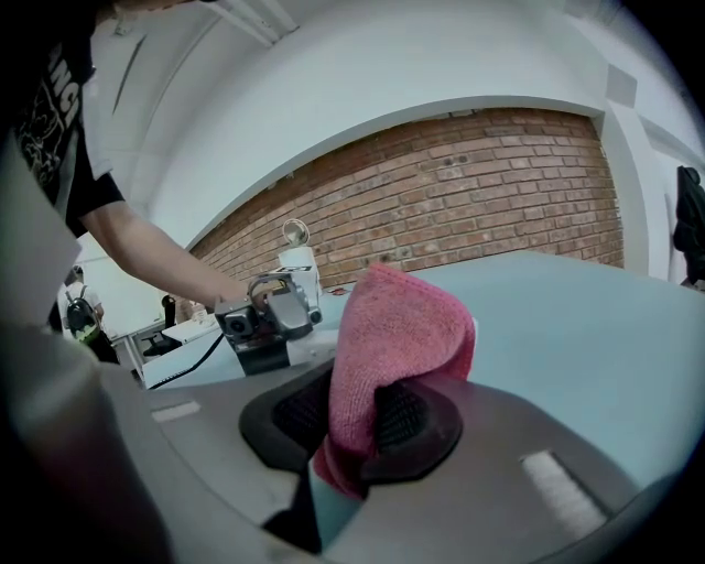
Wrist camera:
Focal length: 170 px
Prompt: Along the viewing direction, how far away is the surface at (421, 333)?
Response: Maybe 9 centimeters.

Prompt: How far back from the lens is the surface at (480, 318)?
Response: Somewhere near 21 centimeters.

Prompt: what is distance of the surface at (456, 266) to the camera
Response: It's roughly 59 centimeters from the lens.

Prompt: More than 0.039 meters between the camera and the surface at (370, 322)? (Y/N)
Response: Y

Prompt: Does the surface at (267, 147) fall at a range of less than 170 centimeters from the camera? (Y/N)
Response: Y

